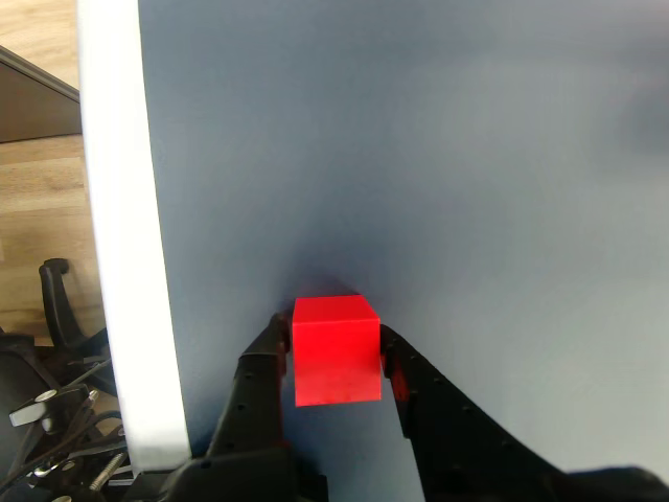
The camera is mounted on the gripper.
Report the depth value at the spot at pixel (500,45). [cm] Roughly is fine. 18 cm.
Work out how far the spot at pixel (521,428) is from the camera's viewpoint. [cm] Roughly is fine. 21 cm.
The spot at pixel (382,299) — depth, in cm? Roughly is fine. 19 cm.
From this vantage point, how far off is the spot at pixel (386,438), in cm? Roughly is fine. 19 cm.
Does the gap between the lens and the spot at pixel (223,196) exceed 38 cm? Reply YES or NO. NO.
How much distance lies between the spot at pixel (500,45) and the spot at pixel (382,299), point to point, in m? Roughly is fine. 0.12 m.
